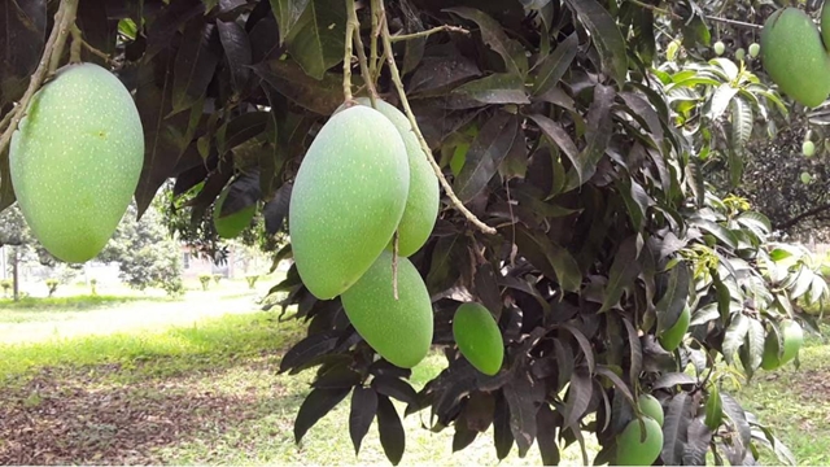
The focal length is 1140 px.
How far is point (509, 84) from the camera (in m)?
1.070
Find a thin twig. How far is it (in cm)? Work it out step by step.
Location: (428, 33)
Edges: (389, 39), (468, 31)
Size in the image = sqrt((468 - 389)^2 + (39 - 31)^2) = 79 px
True size ≈ 5.6 cm
Distance = focal length * true size / size in the image = 1140 * 5.6 / 79 = 80.8 cm
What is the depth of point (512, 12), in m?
1.151
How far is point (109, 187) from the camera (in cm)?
73.2
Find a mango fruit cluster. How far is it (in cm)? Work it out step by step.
Location: (363, 226)
Edges: (350, 107), (389, 361)
Size in the image = sqrt((389 - 350)^2 + (361 - 107)^2) = 257 px
True size ≈ 16.8 cm
Distance = focal length * true size / size in the image = 1140 * 16.8 / 257 = 74.5 cm
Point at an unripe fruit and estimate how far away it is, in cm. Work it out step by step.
Location: (77, 160)
Edges: (66, 261), (90, 64)
Size in the image = sqrt((90 - 66)^2 + (261 - 64)^2) = 198 px
True size ≈ 12.8 cm
Distance = focal length * true size / size in the image = 1140 * 12.8 / 198 = 73.7 cm
